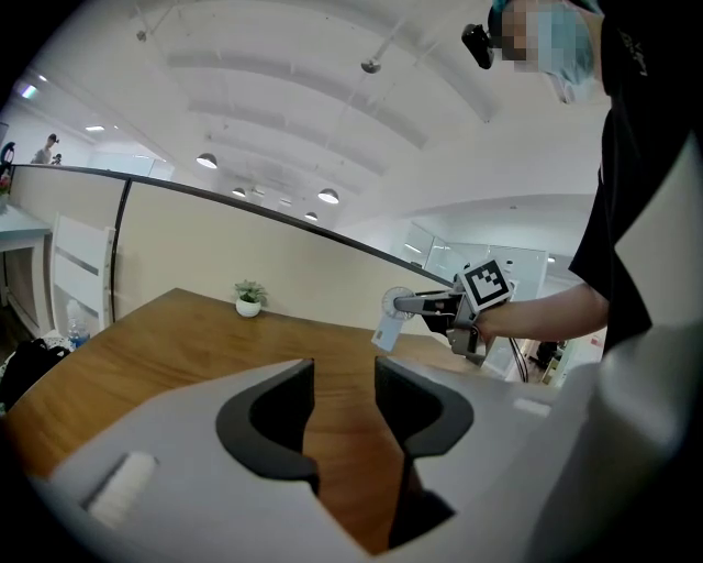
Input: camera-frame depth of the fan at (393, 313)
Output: about 30.0cm
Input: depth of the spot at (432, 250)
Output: about 395.9cm
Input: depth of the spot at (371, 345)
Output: about 45.7cm
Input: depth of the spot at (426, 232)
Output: about 385.7cm
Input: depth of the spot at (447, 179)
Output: about 213.0cm
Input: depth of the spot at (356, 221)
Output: about 468.5cm
